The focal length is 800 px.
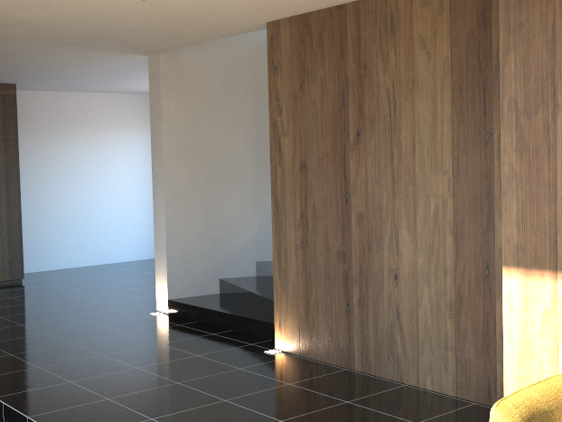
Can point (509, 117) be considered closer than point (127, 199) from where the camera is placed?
Yes

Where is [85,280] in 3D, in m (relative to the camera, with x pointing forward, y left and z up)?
(10.79, 2.67, -0.95)

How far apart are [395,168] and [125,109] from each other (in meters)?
7.91

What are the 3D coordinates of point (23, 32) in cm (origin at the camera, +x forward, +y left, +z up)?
(650, 213, 148)

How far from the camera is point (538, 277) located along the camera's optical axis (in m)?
3.88

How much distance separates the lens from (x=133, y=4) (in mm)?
5561

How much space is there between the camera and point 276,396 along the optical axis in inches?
212

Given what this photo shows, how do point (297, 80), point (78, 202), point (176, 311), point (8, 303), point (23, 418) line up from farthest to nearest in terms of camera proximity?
point (78, 202), point (8, 303), point (176, 311), point (297, 80), point (23, 418)

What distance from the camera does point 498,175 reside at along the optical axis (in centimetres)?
496

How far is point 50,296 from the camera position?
31.2 feet

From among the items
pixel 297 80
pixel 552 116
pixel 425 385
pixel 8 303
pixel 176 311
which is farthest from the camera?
pixel 8 303

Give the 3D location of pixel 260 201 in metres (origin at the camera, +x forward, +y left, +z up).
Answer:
(8.67, 0.22, 0.11)

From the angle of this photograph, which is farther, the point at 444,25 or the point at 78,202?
the point at 78,202

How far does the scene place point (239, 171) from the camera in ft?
28.2

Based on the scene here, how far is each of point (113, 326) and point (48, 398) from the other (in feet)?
7.71

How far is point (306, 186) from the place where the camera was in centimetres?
626

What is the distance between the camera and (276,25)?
6.40 m

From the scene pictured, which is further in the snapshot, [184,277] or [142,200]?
[142,200]

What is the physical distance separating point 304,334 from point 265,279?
1797 mm

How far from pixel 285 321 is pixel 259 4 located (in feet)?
8.30

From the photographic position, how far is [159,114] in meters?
8.19

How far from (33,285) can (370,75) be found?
255 inches

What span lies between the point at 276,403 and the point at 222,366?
104cm
